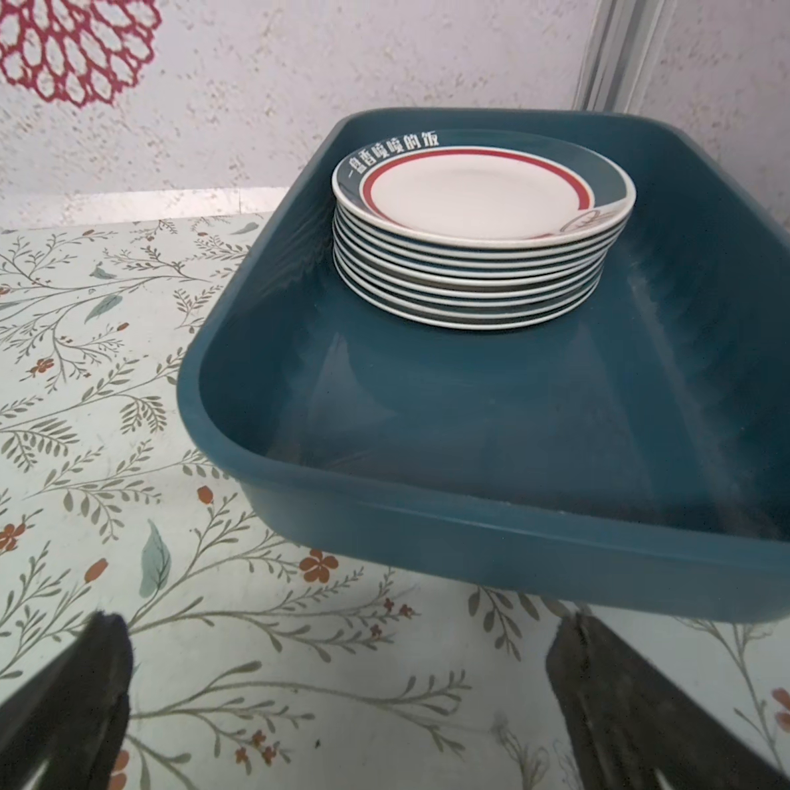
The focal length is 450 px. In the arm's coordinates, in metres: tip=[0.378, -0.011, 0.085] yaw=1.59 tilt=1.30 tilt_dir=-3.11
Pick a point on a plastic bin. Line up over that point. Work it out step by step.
Plastic bin: pixel (581, 552)
Spot straight below the gripper: (358, 735)
Gap right in the picture ≈ 0.059 m
Gap up in the picture ≈ 0.021 m
Picture right, in the arm's axes = (cos(yaw), sin(yaw)) = (cos(1.59), sin(1.59)) = (-0.019, 1.000)
Picture up, in the arm's axes = (-sin(yaw), cos(yaw)) = (-1.000, -0.019)
Move = gap right × picture right + gap up × picture up = 0.059 × (-0.019, 1.000) + 0.021 × (-1.000, -0.019) = (-0.022, 0.059) m
Goal = tip + move = (0.378, -0.011) + (-0.022, 0.059) = (0.356, 0.048) m
Distance to move = √((-0.022)² + 0.059²) = 0.063 m
Lined up already (within 0.02 m)? 0.063 ≥ 0.02, so no
